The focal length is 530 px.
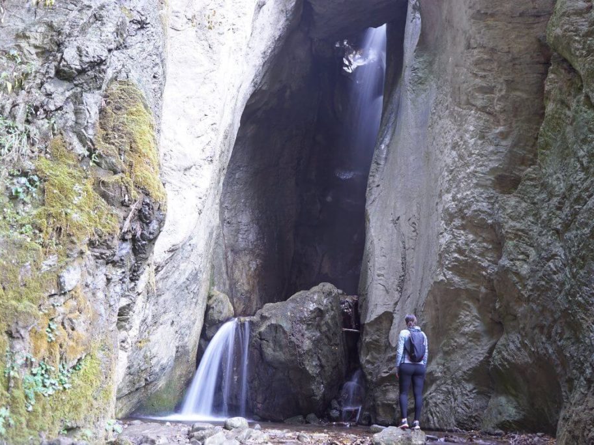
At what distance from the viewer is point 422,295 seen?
1067cm

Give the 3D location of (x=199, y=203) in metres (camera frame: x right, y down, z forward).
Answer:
(-1.77, -0.34, 9.64)

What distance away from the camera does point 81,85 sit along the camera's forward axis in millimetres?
6355

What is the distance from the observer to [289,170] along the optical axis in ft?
60.3

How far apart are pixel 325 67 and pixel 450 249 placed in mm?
11400

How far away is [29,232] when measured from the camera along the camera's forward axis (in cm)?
506

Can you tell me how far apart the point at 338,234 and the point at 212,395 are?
878cm

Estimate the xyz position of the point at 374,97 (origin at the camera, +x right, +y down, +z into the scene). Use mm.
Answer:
(3074, -4960, 21068)

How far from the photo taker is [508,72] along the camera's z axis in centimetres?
946

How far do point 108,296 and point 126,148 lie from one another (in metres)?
1.81

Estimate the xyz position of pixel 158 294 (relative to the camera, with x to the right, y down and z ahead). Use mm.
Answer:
(-2426, 1253, 9285)

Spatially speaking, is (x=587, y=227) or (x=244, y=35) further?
(x=244, y=35)

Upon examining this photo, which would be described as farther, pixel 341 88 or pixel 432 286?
pixel 341 88

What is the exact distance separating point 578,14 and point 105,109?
6387 millimetres

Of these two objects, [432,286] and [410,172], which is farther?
[410,172]

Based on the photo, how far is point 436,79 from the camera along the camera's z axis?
11967mm

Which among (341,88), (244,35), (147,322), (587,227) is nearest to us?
(587,227)

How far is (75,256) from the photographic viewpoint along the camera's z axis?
530 cm

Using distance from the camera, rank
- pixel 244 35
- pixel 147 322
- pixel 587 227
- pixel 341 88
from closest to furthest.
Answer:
pixel 587 227 → pixel 147 322 → pixel 244 35 → pixel 341 88

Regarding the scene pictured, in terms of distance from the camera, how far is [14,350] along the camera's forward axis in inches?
176

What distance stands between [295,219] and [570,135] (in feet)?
39.6

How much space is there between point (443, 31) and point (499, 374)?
7.40 metres

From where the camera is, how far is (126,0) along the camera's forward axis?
24.5 feet
